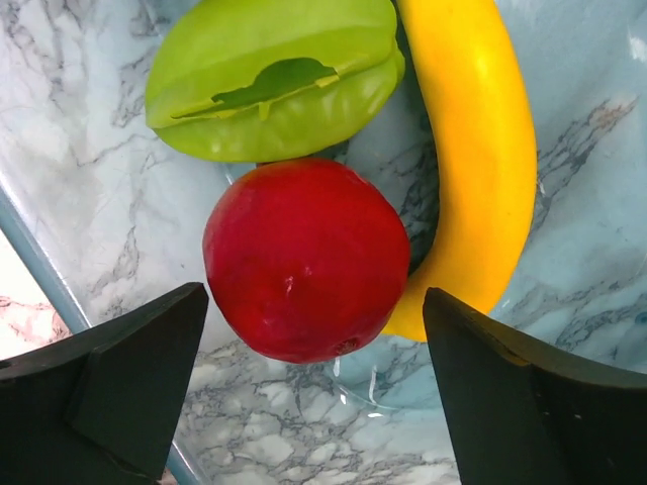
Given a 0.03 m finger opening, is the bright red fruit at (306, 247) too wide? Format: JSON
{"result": true}

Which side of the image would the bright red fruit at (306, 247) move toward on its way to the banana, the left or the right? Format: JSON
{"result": "right"}

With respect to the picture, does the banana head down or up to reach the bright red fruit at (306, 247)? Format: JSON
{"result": "down"}

